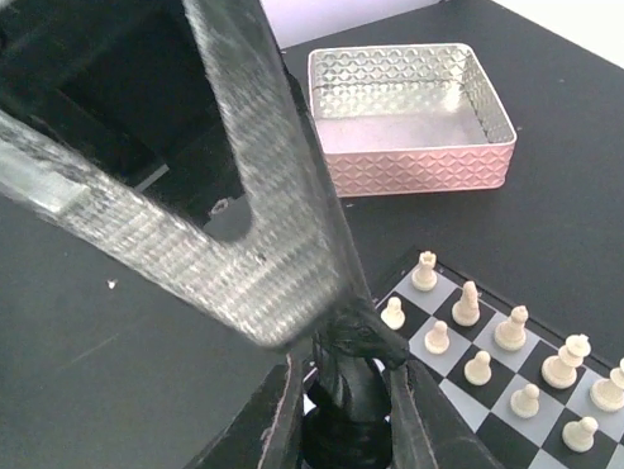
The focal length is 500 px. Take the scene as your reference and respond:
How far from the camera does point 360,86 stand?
0.540 m

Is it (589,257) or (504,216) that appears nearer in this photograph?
(589,257)

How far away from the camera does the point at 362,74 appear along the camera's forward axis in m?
0.530

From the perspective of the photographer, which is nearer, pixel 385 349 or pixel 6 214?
pixel 385 349

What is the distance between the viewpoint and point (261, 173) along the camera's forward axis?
6.8 centimetres

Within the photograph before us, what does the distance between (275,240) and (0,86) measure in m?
0.051

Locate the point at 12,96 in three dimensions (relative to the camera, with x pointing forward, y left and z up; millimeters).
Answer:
(80, 48, 22)

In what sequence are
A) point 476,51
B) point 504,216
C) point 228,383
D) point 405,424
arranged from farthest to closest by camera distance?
point 476,51 → point 504,216 → point 228,383 → point 405,424

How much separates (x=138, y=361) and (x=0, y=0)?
0.298m

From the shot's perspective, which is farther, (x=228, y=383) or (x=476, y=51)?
(x=476, y=51)

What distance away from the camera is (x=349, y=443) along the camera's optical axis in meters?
0.087

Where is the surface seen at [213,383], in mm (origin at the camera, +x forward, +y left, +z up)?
(324, 63, -96)

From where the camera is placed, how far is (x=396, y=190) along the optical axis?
430mm

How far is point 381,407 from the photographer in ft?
0.291

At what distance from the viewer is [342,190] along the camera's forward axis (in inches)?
16.84

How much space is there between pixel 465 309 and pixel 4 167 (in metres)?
0.294

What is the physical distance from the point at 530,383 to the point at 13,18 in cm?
30.9

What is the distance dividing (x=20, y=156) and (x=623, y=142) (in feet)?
1.755

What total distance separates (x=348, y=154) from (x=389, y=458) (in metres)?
0.326

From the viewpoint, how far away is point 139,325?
1.170 feet

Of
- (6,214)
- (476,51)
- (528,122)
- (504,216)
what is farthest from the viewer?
(476,51)

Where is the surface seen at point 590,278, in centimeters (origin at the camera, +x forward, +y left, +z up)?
(36.5, -21.0, -3.3)

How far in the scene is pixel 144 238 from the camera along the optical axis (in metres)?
0.069
